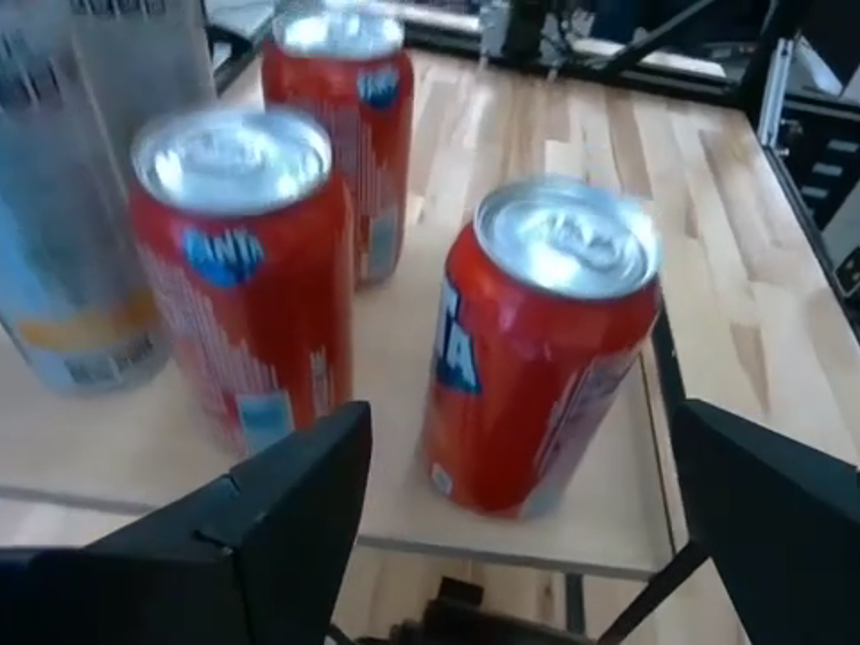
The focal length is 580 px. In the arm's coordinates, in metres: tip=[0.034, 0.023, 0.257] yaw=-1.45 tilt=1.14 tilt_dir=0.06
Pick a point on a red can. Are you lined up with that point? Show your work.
Red can: pixel (337, 63)
Where the gripper would land if lowered vertically: below the image
Offset right in the image ≈ -0.064 m
Offset up in the image ≈ 0.167 m
Image right, in the arm's axes = (cos(yaw), sin(yaw)) = (cos(-1.45), sin(-1.45)) = (0.121, -0.993)
Image up, in the arm's axes = (-sin(yaw), cos(yaw)) = (0.993, 0.121)
Move = offset right · image right + offset up · image up = -0.064 · (0.121, -0.993) + 0.167 · (0.993, 0.121) = (0.158, 0.084) m
Target = tip + move = (0.034, 0.023) + (0.158, 0.084) = (0.192, 0.107) m
Length of the move = √(0.158² + 0.084²) = 0.179 m
Lined up (within 0.02 m)? 0.179 ≥ 0.02, so no
